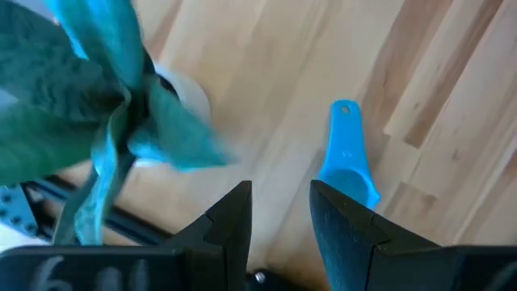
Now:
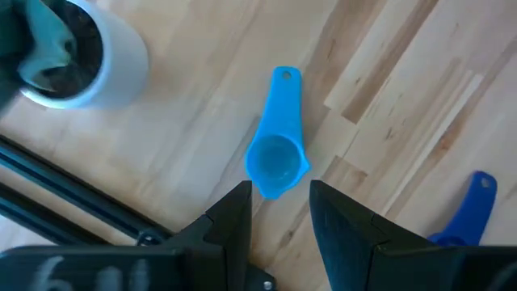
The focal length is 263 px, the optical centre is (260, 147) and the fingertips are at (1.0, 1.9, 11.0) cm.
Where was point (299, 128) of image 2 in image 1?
[363, 158]
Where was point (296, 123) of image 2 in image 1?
[360, 153]
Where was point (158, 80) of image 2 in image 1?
[221, 127]
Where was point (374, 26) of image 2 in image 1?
[427, 51]
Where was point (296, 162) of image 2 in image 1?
[364, 193]
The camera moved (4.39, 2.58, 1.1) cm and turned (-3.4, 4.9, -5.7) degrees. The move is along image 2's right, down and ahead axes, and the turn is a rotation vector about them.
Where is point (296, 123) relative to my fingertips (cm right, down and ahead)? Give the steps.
Same point in image 1: (360, 153)
Lens distortion: small
Without the rotation = (360, 153) rotated by (3.4, -4.9, 5.7) degrees = (335, 146)
Parallax in x = 335 − 296 = 39 px
Pixels from centre = 335 − 260 = 75 px
Depth = (focal length × move right − pixels from centre × move ahead) / parallax = (263 × 4.39 − 75 × 1.1) / 39 = (1154.57 − 82.5) / 39 = 1072.07 / 39 = 27.5 cm
Right of the camera = (x − centre x) × depth / focal length = (296 − 260) × 27.5 / 263 = 3.8 cm
Down from the camera = (y − centre y) × depth / focal length = (123 − 147) × 27.5 / 263 = -2.5 cm
From the fingertips = (right, down, depth) − fingertips = (3.8, -2.5, 27.5) − (1.0, 1.9, 11.0) = (2.8, -4.4, 16.5) cm
Between the fingers? no
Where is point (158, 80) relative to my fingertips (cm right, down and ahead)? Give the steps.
Same point in image 1: (221, 127)
Lens distortion: small
Without the rotation = (221, 127) rotated by (3.4, -4.9, 5.7) degrees = (200, 106)
Parallax in x = 200 − 158 = 42 px
Pixels from centre = 200 − 260 = -60 px
Depth = (focal length × move right − pixels from centre × move ahead) / parallax = (263 × 4.39 − (-60) × 1.1) / 42 = (1154.57 − (-66)) / 42 = 1220.57 / 42 = 29.1 cm
Right of the camera = (x − centre x) × depth / focal length = (158 − 260) × 29.1 / 263 = -11.3 cm
Down from the camera = (y − centre y) × depth / focal length = (80 − 147) × 29.1 / 263 = -7.4 cm
From the fingertips = (right, down, depth) − fingertips = (-11.3, -7.4, 29.1) − (1.0, 1.9, 11.0) = (-12.3, -9.3, 18.1) cm
Between the fingers? no
